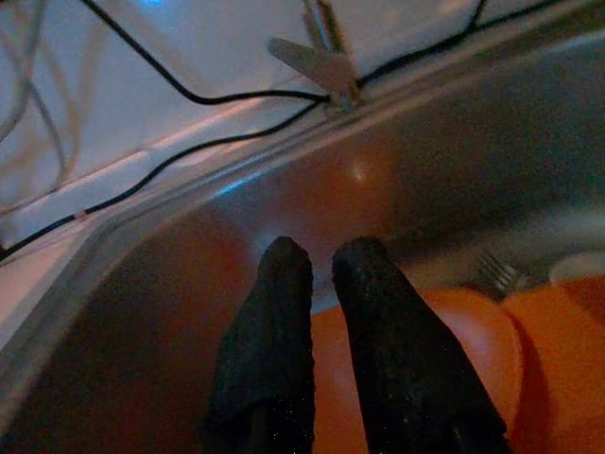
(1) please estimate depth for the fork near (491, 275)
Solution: 334 mm.
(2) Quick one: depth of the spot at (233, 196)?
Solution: 326 mm.
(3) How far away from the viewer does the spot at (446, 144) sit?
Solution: 324 mm.
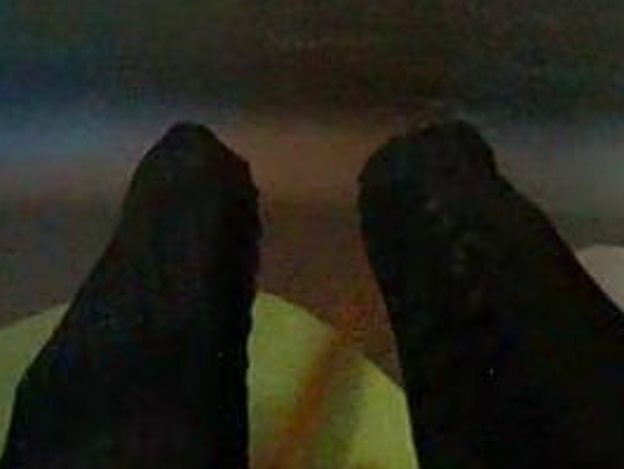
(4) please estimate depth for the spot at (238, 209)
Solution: 88 mm.
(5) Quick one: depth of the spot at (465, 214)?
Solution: 80 mm.
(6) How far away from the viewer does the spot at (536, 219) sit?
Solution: 82 mm.
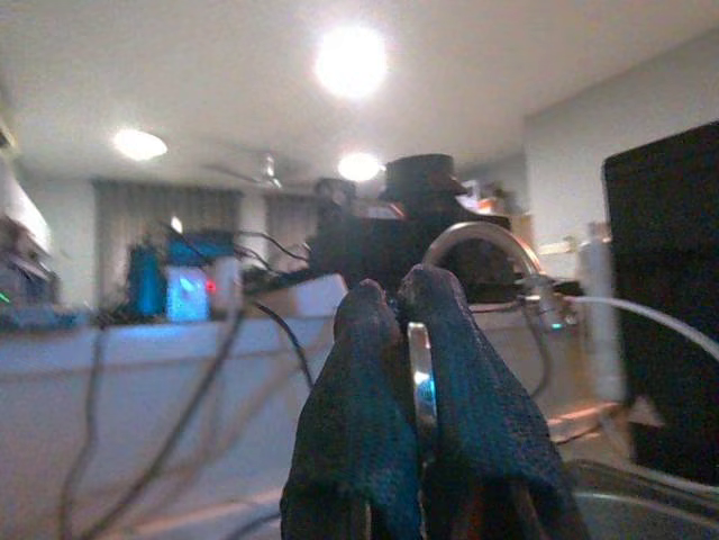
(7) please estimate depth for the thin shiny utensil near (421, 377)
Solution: 68 mm.
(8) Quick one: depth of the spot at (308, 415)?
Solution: 64 mm.
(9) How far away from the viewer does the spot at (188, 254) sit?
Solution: 520 mm.
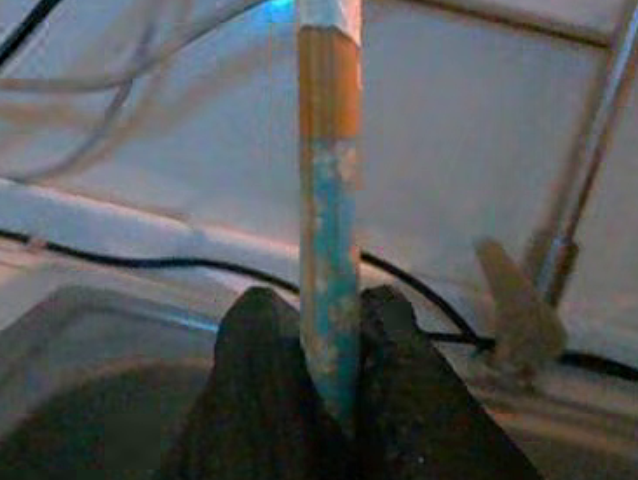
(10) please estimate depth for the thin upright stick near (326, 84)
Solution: 75 mm.
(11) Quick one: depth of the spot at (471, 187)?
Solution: 435 mm.
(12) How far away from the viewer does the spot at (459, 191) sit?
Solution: 436 mm.
